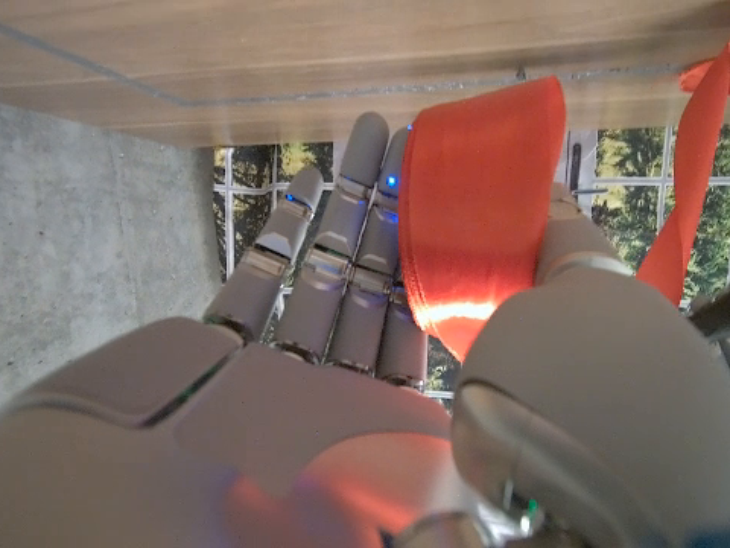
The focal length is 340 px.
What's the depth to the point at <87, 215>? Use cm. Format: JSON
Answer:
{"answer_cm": 59.0}
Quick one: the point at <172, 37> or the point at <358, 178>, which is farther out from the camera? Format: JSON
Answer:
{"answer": "point at <172, 37>"}
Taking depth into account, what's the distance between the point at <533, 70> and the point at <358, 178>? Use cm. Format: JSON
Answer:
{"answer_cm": 32.0}
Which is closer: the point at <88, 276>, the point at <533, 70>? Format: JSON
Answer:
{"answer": "point at <533, 70>"}
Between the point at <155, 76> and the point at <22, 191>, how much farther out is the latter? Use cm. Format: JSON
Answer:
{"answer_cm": 13.0}
